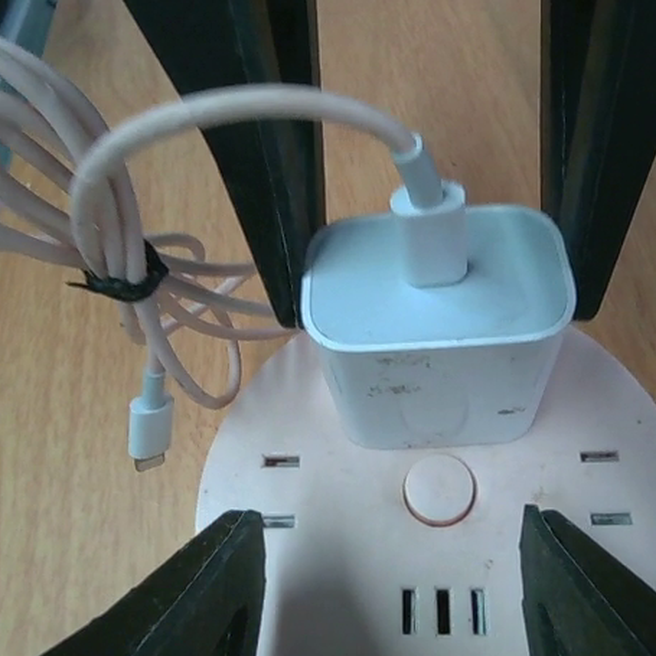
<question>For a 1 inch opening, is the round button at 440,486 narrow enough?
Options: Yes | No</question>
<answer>Yes</answer>
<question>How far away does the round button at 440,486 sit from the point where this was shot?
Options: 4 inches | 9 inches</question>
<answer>4 inches</answer>
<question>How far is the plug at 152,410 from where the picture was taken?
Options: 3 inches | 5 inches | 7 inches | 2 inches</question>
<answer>5 inches</answer>
